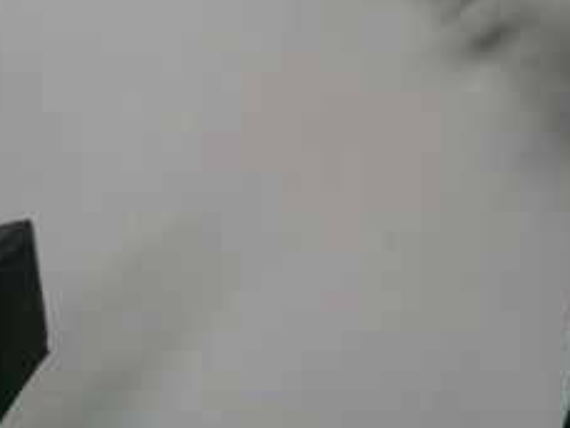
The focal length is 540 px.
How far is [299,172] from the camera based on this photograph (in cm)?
22.4

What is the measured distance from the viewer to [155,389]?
152mm

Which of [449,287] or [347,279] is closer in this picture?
[347,279]

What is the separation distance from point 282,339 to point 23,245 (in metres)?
0.112

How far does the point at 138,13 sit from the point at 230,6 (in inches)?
1.96

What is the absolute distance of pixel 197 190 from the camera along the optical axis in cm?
19.6

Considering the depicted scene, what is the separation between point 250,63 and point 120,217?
105 mm

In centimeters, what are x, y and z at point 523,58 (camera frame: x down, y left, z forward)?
(-10.2, -15.7, 36.8)

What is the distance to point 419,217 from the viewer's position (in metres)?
0.242

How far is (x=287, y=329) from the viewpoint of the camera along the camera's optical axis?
18.3cm

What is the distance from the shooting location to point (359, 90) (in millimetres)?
271

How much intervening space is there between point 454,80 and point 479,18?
0.083 metres

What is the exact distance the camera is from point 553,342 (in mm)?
239

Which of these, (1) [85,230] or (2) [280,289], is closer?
(1) [85,230]

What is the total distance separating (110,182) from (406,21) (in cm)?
22.1

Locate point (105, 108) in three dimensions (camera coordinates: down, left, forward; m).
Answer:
(-0.039, 0.066, 0.196)

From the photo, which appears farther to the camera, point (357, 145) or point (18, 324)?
point (357, 145)

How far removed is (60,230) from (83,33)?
0.089m

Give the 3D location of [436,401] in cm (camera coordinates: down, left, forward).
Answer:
(6.8, -5.4, 19.5)

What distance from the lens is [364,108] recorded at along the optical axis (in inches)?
10.44

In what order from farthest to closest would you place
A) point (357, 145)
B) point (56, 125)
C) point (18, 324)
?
point (357, 145) → point (56, 125) → point (18, 324)

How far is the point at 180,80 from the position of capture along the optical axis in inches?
8.67

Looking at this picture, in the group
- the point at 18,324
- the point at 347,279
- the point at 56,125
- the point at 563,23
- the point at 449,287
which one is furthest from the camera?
the point at 563,23
